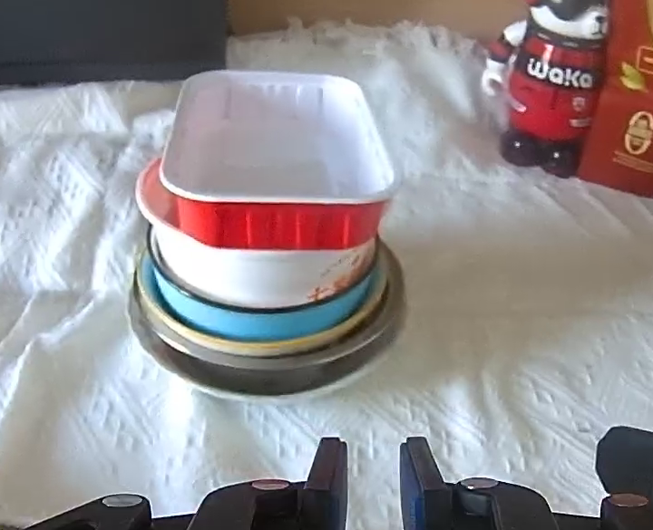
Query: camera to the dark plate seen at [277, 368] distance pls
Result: roughly 37.6 centimeters
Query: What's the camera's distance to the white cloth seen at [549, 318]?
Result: roughly 49.7 centimeters
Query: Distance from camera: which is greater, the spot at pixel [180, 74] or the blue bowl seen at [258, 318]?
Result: the spot at pixel [180, 74]
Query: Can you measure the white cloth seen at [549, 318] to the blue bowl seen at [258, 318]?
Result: roughly 24.2 centimeters
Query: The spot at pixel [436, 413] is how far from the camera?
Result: roughly 40.9 centimeters
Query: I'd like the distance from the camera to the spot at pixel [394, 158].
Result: roughly 65.3 centimeters
